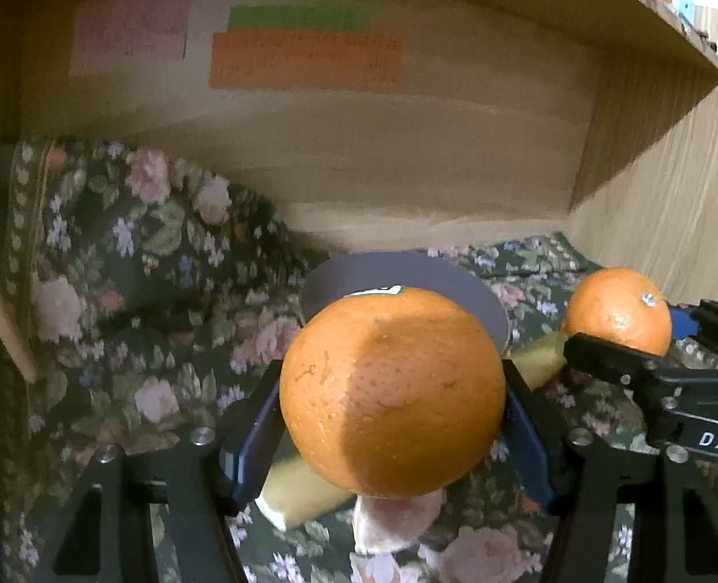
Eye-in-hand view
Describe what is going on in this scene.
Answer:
A black gripper is holding an orange in front of the camera, above a dark cloth with a flower pattern. Another orange is on the right next to a second black gripper, and a dark round object sits behind the held fruit. The background is light wood with colored paper notes stuck to it.
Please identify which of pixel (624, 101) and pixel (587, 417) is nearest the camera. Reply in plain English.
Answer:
Should be pixel (587, 417).
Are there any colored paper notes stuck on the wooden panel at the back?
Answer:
Yes, there are colored paper notes on the wooden panel.
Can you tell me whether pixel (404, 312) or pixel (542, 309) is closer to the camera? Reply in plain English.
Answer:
Pixel (404, 312) is closest.
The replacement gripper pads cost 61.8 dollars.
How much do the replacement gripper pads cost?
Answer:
The replacement gripper pads cost 61.8 dollars.
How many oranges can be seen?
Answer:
Two oranges.
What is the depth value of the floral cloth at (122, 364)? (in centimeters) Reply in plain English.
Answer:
25.2 cm, roughly.
